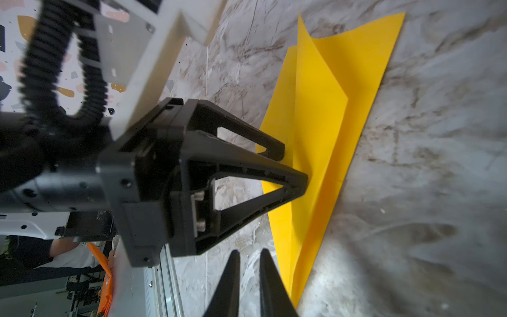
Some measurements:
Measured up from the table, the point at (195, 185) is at 8.6 centimetres.
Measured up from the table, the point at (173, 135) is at 9.7 centimetres.
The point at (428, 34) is 0.0 centimetres above the table.
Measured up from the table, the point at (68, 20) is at 14.3 centimetres.
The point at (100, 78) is 13.0 centimetres above the table.
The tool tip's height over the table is 5.3 centimetres.
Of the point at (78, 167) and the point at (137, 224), the point at (78, 167) is higher.
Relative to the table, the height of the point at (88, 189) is 12.4 centimetres.
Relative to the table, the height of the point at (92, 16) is 13.7 centimetres.
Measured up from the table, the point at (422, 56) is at 0.0 centimetres.
